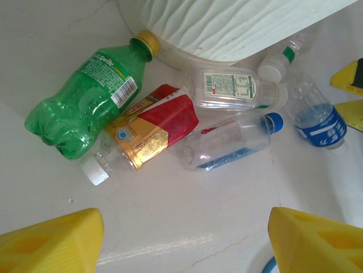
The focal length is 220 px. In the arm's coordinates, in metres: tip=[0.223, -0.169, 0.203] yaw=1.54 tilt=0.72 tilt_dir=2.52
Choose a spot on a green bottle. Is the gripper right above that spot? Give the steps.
Green bottle: at (85, 108)
Where the gripper would land: (116, 185)
Offset right in the image ≈ -0.038 m
Offset up in the image ≈ 0.076 m
Image right, in the arm's axes = (cos(yaw), sin(yaw)) = (cos(1.54), sin(1.54)) = (0.031, 1.000)
Image up, in the arm's axes = (-sin(yaw), cos(yaw)) = (-1.000, 0.031)
Move = offset right × image right + offset up × image up = -0.038 × (0.031, 1.000) + 0.076 × (-1.000, 0.031) = (-0.077, -0.036) m
Target = tip + move = (0.223, -0.169) + (-0.077, -0.036) = (0.146, -0.205) m
Length of the move = √((-0.077)² + (-0.036)²) = 0.085 m
Lined up (within 0.02 m)? 0.085 ≥ 0.02, so no
